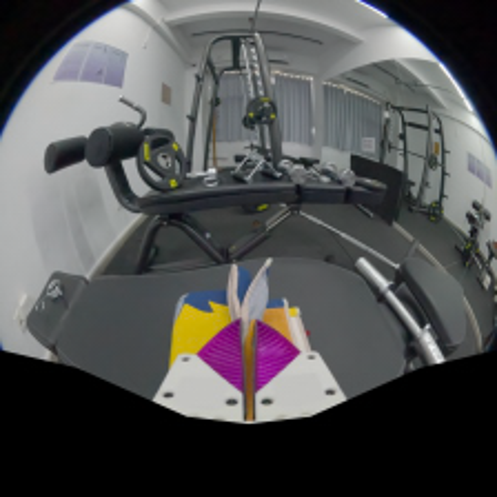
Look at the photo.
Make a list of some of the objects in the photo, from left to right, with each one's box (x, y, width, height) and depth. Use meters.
- black weight plate: [138, 133, 48, 58]; 0.668 m
- gray curtain: [215, 73, 36, 69]; 3.855 m
- gray curtain: [275, 75, 38, 69]; 3.526 m
- gray curtain: [324, 84, 58, 76]; 3.669 m

